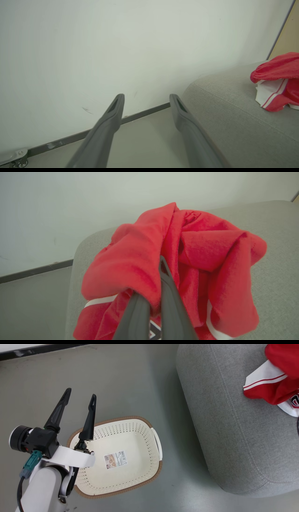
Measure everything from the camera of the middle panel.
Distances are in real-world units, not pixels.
how far is it point (73, 238) to point (58, 269) Answer: 0.256 metres
does point (76, 182) sit closer to the lens than point (58, 269) does Answer: yes
Point (108, 184): less than 0.3 metres from camera? Answer: no
Point (266, 271) further away than point (206, 195)? Answer: no
Depth reading at point (73, 238)? Answer: 0.566 metres
